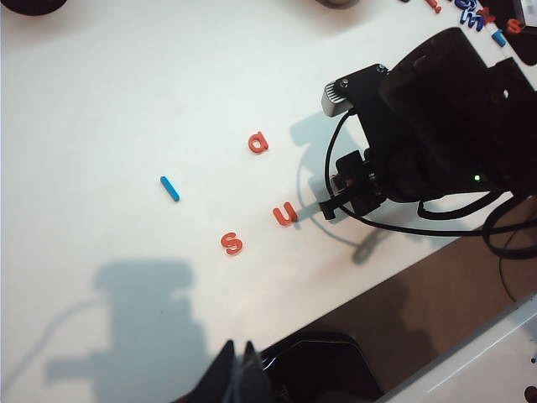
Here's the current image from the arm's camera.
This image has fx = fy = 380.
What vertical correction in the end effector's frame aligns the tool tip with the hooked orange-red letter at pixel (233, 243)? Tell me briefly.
Move the gripper 16.5 centimetres down.
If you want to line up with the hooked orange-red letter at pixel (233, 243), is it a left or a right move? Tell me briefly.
I'd say left.
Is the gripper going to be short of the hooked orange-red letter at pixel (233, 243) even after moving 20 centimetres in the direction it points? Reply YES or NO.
YES
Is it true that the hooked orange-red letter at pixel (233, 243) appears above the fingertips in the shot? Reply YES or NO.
YES.
